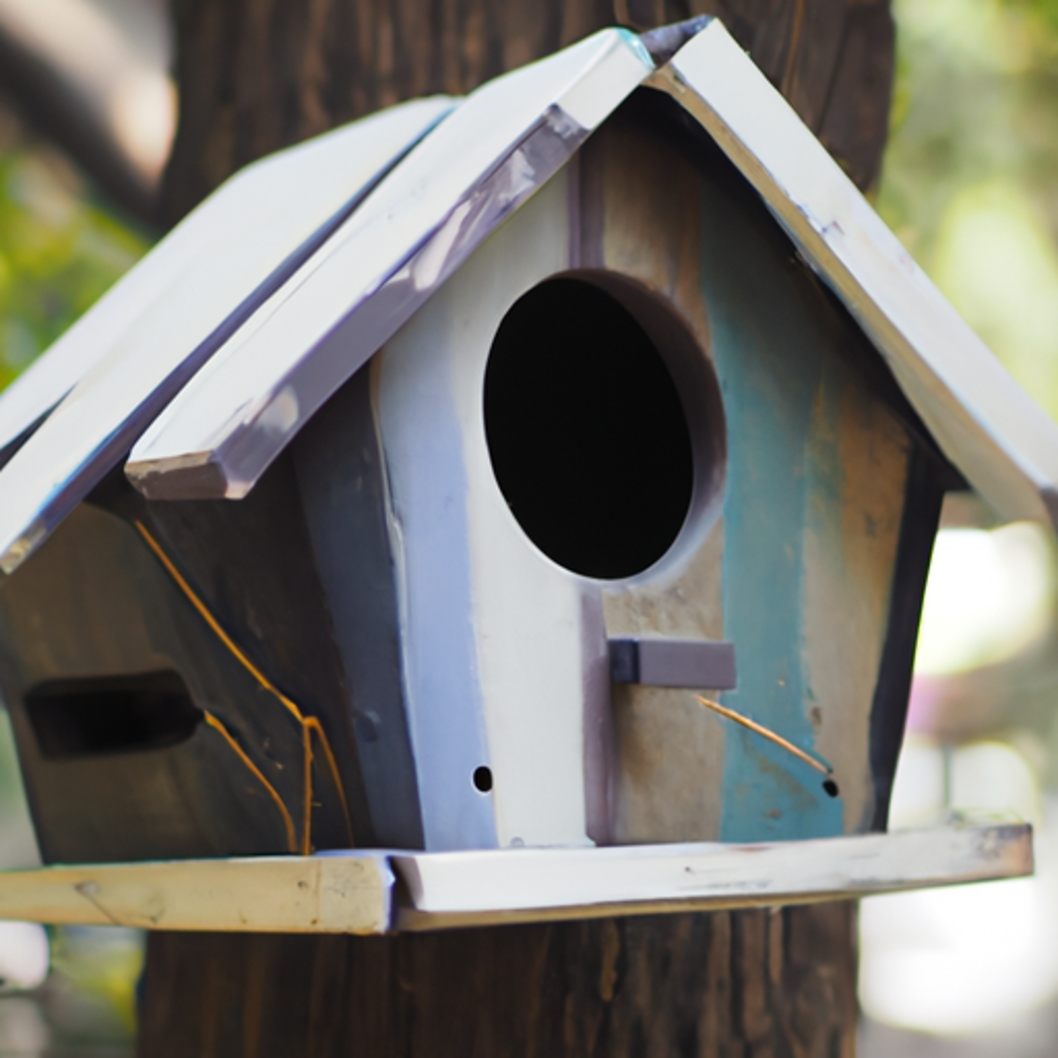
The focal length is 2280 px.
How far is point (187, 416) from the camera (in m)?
0.39
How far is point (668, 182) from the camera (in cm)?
45.2
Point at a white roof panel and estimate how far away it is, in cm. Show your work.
Pixel: (383, 269)
Endpoints: (143, 492), (631, 34)
Size in the image = √((631 - 143)² + (492 - 34)²) = 669 px
Real size ≈ 11.8 cm
Depth = focal length · real size / size in the image = 2280 · 11.8 / 669 = 40.2 cm
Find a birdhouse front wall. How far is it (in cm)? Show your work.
Pixel: (720, 569)
Endpoints: (651, 835), (658, 135)
Size in the image = √((658 - 651)² + (835 - 135)²) = 700 px
Real size ≈ 13.8 cm
Depth = focal length · real size / size in the image = 2280 · 13.8 / 700 = 44.9 cm
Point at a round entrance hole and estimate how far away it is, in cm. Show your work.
Pixel: (587, 430)
Endpoints: (548, 282), (627, 575)
Size in the image = √((627 - 548)² + (575 - 282)²) = 303 px
Real size ≈ 6.9 cm
Depth = focal length · real size / size in the image = 2280 · 6.9 / 303 = 51.9 cm
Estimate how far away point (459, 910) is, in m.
0.38
